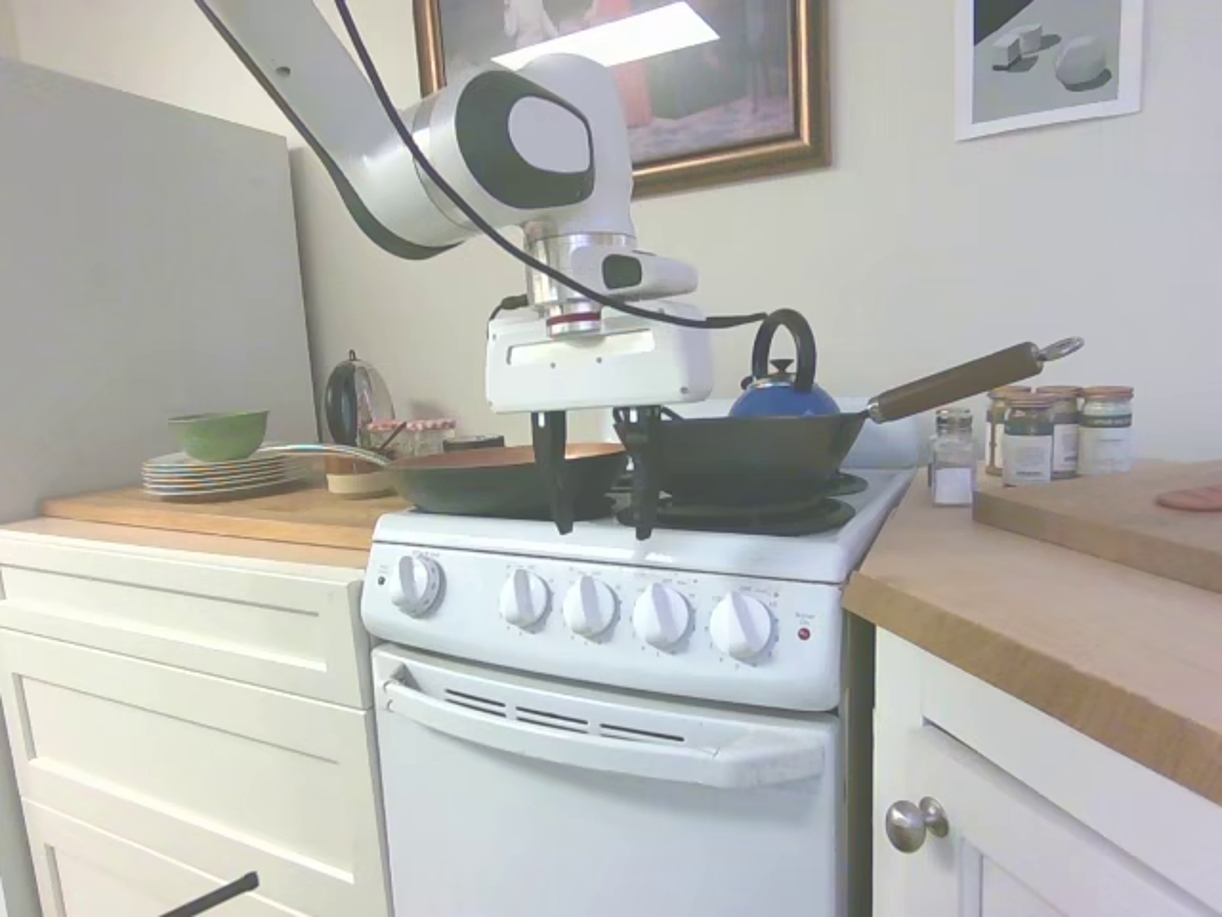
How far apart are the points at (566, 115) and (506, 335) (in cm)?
18.1
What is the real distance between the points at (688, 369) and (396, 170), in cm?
23.5
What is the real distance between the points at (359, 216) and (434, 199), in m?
0.08
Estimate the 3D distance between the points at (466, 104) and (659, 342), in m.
0.19
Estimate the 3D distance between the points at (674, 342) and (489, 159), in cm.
16.6
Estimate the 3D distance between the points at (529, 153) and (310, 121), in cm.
15.9
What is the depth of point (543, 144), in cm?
47.9
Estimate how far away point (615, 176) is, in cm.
54.7
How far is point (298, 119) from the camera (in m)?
0.51
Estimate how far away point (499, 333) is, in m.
0.62
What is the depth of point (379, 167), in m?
0.51
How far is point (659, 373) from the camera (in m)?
0.53
